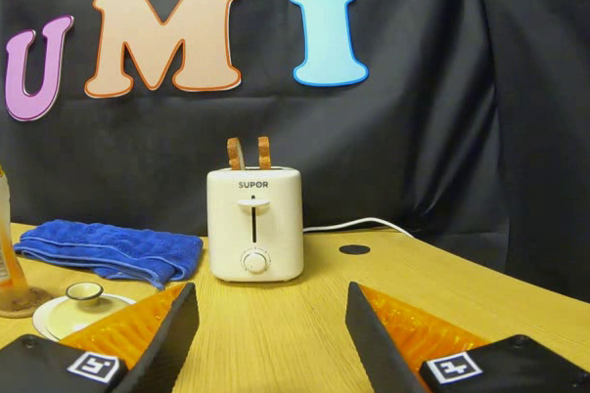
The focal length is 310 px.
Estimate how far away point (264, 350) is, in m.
0.23
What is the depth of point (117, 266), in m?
0.38
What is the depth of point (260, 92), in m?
0.70
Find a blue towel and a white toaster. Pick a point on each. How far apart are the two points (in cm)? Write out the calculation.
Blue towel: pixel (124, 254), depth ≈ 41.3 cm
White toaster: pixel (250, 196), depth ≈ 39.2 cm
Difference across the image ≈ 22.8 cm
Depth difference = 41.3 − 39.2 = 2.1 cm
Straight-line distance = √(difference across the image² + depth difference²) = √(22.8² + 2.1²) = 22.9 cm
